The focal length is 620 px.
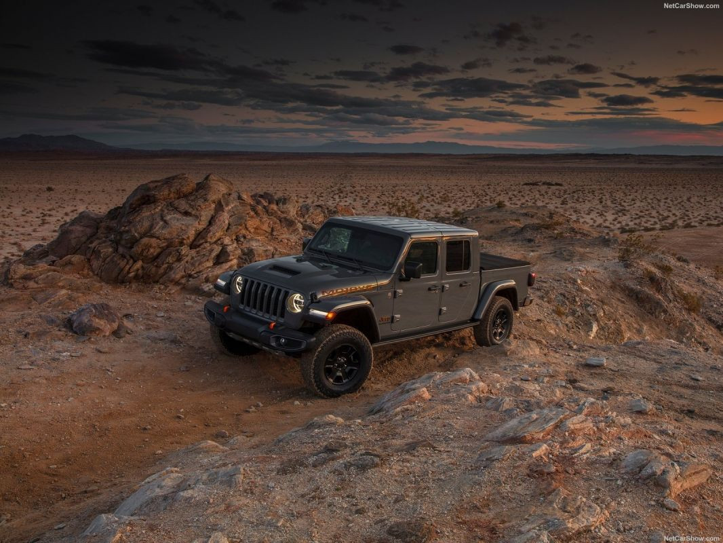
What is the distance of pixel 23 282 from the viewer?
11852 mm

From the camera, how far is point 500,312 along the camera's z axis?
10.4 meters

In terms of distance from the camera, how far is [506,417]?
21.2ft

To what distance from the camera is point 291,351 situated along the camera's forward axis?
7.75m

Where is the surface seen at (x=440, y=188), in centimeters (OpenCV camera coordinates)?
(767, -806, 5984)

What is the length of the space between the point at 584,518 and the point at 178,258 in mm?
10798

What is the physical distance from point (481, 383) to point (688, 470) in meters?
2.69

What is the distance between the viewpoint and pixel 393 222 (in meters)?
9.30

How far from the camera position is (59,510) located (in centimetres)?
557

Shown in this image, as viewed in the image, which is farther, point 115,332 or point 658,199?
point 658,199

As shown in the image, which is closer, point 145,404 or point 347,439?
point 347,439

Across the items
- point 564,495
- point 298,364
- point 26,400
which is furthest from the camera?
point 298,364

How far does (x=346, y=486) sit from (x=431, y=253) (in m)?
4.56

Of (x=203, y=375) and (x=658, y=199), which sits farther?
(x=658, y=199)

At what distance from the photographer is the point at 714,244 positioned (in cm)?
2409

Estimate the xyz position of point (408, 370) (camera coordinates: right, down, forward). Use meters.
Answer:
(0.73, 1.53, 9.48)

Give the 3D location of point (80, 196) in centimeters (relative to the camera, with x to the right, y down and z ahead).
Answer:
(-1932, -515, 4238)

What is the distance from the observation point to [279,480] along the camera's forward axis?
509cm

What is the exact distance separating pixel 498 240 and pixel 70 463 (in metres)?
15.9

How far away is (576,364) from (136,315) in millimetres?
7493

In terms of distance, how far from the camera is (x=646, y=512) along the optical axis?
4613mm

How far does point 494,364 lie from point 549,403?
2183mm

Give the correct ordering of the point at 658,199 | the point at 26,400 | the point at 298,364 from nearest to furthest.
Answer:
the point at 26,400 < the point at 298,364 < the point at 658,199
